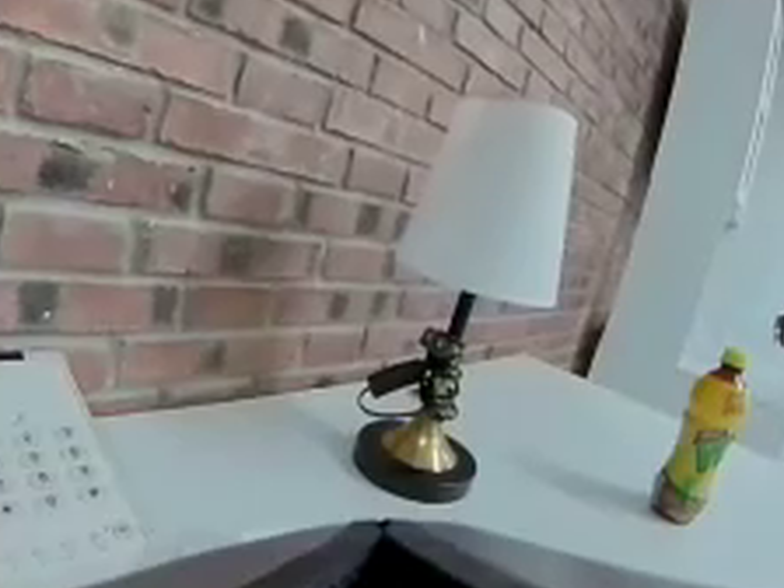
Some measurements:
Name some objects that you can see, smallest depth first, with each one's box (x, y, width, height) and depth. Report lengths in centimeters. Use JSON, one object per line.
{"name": "table lamp", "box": [354, 98, 224, 406], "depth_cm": 44.1}
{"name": "yellow drink bottle", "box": [654, 346, 95, 179], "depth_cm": 52.3}

